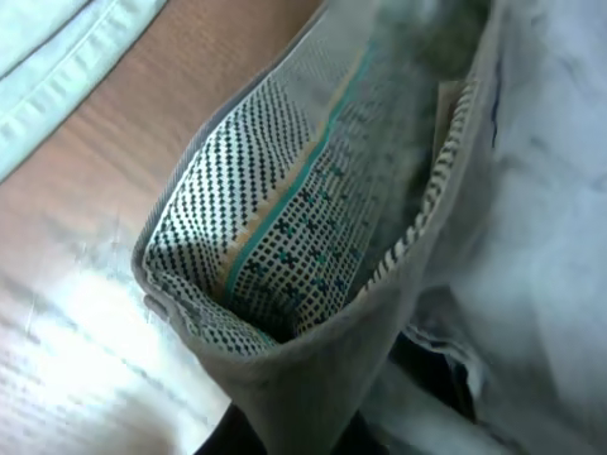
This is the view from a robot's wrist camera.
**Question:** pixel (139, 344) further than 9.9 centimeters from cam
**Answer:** yes

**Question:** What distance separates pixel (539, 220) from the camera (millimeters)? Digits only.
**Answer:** 244

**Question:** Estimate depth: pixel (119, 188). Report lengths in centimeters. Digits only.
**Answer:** 19.7

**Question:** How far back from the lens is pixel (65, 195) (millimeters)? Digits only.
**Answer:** 192

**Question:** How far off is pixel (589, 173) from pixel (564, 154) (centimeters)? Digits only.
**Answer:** 2.0

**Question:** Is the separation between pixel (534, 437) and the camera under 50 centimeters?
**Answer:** yes

